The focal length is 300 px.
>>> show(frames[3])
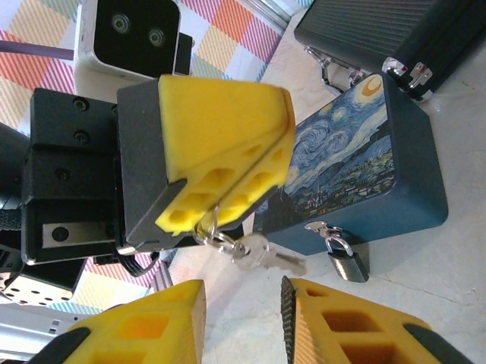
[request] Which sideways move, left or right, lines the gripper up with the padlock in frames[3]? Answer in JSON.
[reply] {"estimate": "right"}
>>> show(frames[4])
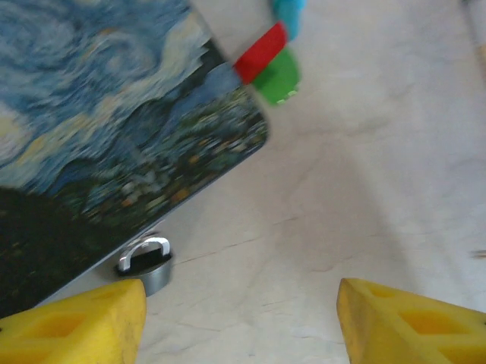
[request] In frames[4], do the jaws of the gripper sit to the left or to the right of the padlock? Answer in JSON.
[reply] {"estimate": "right"}
